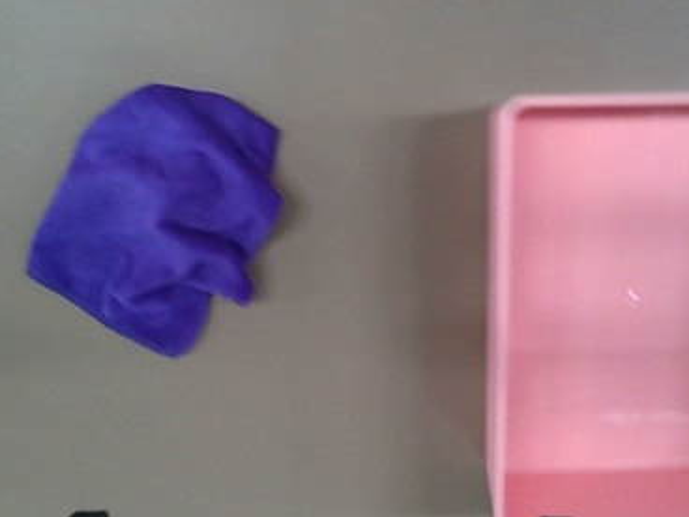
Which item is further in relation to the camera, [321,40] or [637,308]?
[637,308]

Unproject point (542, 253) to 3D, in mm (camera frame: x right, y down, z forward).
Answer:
(151, -3, 548)

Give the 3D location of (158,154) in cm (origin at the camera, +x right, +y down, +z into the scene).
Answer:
(-12.9, -7.2, 51.0)

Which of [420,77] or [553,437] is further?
[553,437]

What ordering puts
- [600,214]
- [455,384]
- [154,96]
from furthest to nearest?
[455,384] > [600,214] > [154,96]

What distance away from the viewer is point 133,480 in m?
0.612

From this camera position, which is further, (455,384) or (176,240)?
(455,384)

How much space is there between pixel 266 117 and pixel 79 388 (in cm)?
26.7

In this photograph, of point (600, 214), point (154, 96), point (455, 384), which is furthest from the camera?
point (455, 384)

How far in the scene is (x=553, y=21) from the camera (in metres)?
0.507

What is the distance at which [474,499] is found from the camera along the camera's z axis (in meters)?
0.608

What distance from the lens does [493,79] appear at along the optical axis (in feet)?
1.701

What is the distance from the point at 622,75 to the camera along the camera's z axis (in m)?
0.515

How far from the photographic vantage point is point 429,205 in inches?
21.41

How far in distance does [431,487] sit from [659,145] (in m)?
0.331

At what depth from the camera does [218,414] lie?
59.4 centimetres

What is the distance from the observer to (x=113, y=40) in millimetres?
521

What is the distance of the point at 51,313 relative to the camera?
57.6 centimetres

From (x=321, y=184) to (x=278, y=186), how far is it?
32mm

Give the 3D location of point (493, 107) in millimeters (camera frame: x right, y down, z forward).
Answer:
(108, -109, 523)

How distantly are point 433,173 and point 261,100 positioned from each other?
136 mm

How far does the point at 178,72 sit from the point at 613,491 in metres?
0.463

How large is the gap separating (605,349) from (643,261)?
0.249ft
